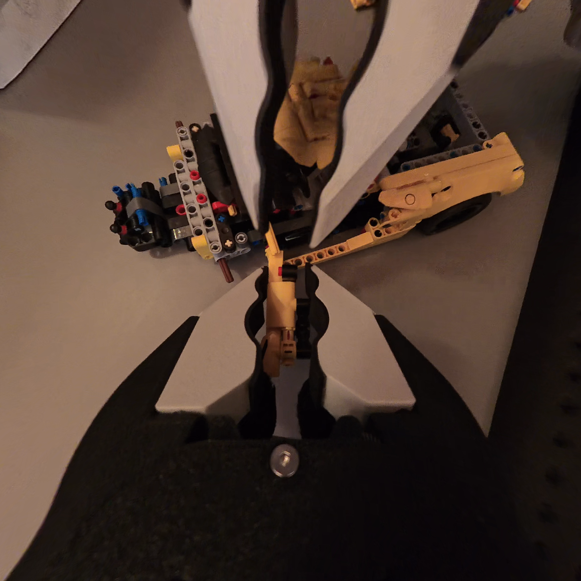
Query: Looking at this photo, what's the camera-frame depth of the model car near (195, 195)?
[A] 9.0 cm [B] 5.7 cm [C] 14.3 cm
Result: C
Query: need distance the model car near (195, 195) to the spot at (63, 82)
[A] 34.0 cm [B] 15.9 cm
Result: B
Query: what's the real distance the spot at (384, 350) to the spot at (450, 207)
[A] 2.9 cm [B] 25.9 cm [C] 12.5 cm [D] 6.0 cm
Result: C
